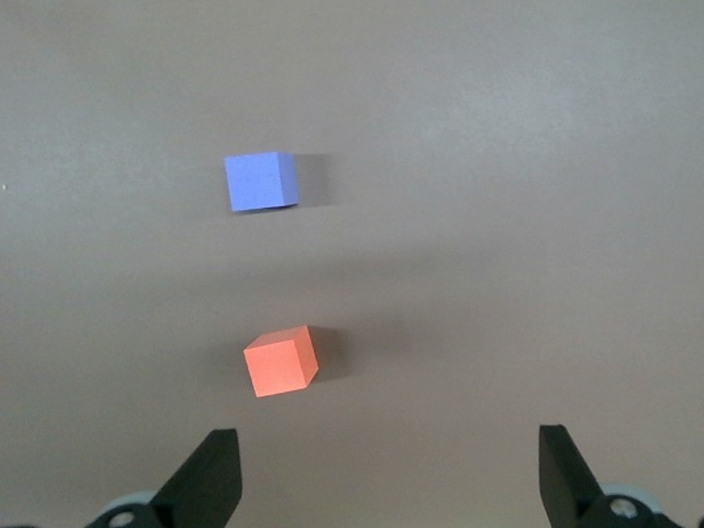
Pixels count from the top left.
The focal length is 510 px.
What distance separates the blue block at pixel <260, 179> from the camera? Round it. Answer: 0.56 m.
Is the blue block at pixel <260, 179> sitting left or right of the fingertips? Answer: Left.
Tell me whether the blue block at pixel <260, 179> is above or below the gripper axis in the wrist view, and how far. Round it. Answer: Up by 0.09 m.
